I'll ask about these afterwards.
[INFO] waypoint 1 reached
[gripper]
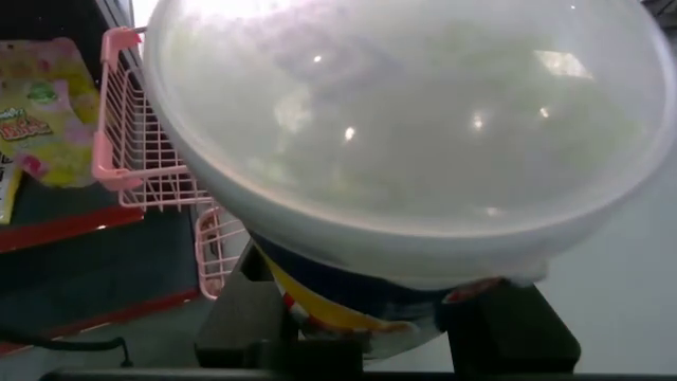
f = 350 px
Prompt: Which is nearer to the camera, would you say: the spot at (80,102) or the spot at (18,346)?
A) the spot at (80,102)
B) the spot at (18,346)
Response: A

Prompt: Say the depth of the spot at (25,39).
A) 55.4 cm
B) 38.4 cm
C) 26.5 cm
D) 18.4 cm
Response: A

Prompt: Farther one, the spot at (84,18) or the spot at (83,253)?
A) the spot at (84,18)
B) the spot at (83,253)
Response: B

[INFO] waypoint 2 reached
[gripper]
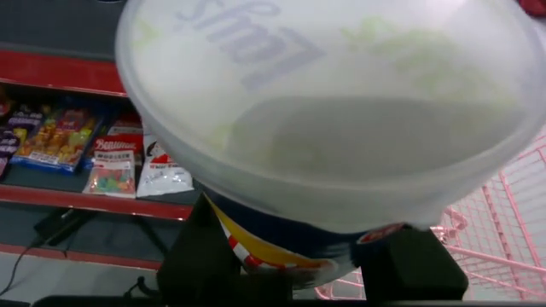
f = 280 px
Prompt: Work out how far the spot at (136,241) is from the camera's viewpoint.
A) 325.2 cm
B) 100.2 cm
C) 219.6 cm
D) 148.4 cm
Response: B

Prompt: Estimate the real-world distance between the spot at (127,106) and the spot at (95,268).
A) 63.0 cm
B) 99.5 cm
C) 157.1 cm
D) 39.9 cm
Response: A

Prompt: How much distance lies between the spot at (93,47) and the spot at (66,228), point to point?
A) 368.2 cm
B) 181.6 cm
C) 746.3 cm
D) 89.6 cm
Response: D

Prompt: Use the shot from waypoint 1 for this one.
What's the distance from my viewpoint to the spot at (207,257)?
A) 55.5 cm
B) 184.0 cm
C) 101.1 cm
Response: C

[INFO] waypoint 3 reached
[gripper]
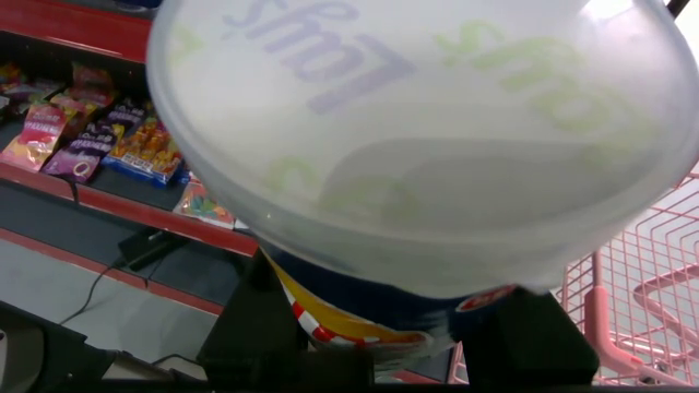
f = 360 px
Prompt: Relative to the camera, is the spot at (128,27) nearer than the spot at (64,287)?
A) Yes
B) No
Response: A

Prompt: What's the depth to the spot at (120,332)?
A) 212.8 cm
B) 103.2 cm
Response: B

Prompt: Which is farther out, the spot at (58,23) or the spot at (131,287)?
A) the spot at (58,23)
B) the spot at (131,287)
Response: B

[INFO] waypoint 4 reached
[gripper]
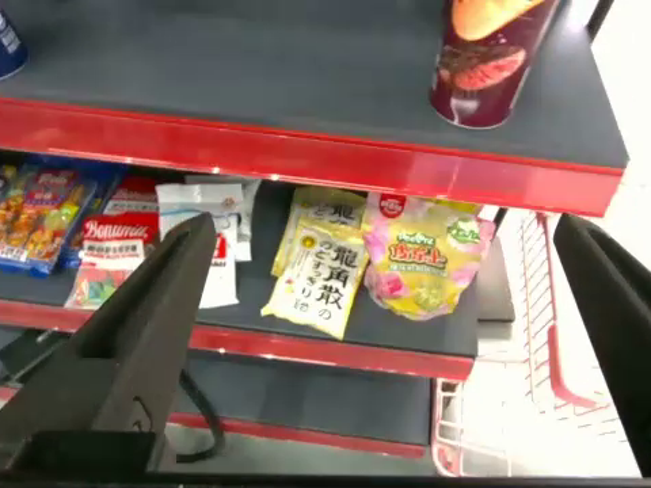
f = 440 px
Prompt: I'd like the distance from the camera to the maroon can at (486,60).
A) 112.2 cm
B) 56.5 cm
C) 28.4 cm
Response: C

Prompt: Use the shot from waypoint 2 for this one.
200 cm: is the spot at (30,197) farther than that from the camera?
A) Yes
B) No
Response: B

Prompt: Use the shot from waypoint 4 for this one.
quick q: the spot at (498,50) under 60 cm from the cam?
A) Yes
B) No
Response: A

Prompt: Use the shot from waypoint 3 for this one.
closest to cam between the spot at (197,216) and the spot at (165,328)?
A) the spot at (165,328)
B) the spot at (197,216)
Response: B

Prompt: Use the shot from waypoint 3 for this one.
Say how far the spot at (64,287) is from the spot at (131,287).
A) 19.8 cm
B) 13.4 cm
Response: A

